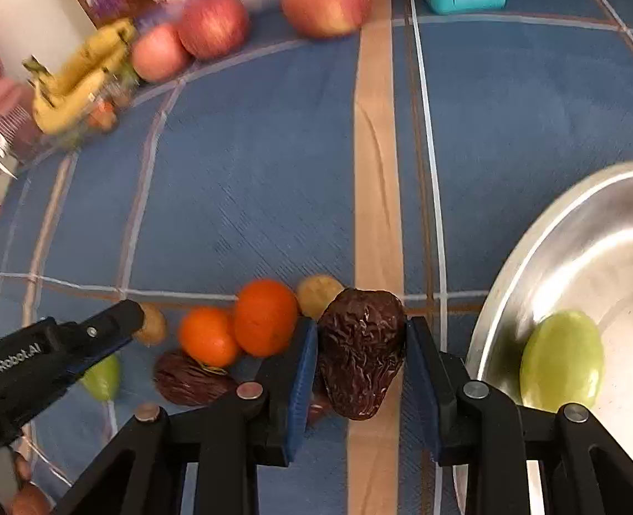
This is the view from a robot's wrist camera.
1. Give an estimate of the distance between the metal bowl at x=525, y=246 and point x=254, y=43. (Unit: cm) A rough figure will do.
I'd say 30 centimeters.
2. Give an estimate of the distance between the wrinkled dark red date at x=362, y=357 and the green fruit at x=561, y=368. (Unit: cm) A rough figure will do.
I'd say 8 centimeters.
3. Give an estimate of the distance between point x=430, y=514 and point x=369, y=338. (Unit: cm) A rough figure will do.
I'd say 10 centimeters.
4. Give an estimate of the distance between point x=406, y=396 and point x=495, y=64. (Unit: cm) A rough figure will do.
I'd say 21 centimeters.
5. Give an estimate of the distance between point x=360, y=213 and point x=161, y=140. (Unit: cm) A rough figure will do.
I'd say 21 centimeters.
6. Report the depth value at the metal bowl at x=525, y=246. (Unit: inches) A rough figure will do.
Somewhere near 5 inches.
